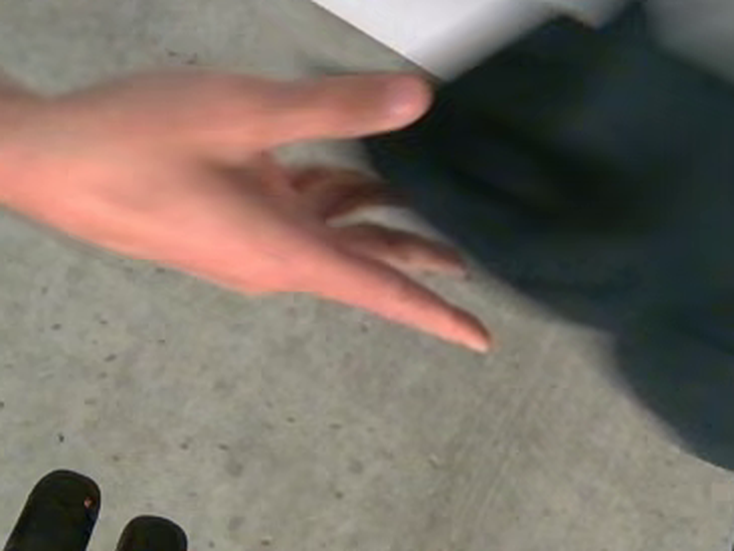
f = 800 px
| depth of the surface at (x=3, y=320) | 26.0 inches. |
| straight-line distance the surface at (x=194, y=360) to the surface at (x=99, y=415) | 3.5 inches. |
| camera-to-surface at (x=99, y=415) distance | 26.1 inches. |
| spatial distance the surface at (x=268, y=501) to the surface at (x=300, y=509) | 1.1 inches. |
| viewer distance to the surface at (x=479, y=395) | 28.4 inches. |
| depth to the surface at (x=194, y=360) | 26.9 inches. |
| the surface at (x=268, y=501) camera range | 26.7 inches. |
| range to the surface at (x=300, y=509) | 26.8 inches. |
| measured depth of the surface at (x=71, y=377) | 26.2 inches. |
